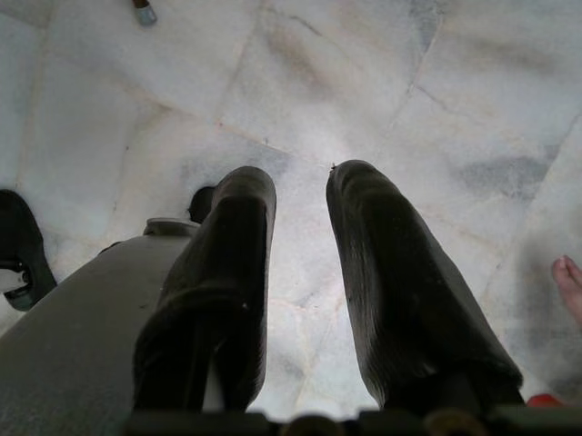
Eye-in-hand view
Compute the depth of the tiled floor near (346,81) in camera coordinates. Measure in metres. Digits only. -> 0.610
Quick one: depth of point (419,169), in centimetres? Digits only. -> 65.1
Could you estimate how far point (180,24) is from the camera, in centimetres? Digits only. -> 56.5
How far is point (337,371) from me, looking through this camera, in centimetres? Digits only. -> 67.5
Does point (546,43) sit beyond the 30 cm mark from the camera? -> yes
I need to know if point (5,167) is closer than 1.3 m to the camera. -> yes
